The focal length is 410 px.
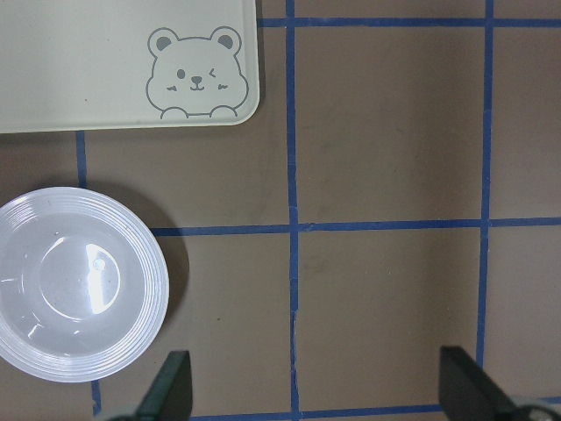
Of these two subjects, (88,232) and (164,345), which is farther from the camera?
(164,345)

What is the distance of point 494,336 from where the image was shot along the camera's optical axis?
1.708 feet

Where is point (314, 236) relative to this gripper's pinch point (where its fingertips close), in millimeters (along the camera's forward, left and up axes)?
(334, -27, 26)

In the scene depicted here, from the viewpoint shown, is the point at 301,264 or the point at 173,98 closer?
the point at 173,98

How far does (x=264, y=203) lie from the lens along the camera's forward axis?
1.598ft

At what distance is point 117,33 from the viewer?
454 mm

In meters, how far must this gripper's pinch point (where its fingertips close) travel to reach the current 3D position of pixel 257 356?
0.371

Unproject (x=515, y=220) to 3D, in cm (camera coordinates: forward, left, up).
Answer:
(50.5, -29.0, -1.2)

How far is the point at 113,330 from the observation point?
0.479 metres

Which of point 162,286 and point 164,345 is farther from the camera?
point 164,345

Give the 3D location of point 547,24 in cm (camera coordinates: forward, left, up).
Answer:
(48.1, -31.6, 22.1)

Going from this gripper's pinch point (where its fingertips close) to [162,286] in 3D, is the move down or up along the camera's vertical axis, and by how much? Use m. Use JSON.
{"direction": "down", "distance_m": 0.028}

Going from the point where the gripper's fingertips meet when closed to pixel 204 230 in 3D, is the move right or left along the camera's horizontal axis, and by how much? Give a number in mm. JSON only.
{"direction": "left", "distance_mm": 104}

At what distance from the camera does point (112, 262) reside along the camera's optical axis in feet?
1.573

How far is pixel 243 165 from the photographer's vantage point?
481 mm

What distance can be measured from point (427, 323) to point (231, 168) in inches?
12.22

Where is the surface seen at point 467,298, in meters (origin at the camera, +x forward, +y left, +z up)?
(0.513, -0.233, -0.111)

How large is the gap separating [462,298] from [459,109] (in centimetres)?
23.4

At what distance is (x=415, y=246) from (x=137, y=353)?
0.355 meters

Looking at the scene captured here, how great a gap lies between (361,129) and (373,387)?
0.324 metres

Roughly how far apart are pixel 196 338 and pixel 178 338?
22 mm

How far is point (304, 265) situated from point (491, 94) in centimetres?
30.3

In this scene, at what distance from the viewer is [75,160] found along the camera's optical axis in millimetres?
470

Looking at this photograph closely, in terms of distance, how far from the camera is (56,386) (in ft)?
1.637

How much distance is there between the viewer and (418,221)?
0.499 meters
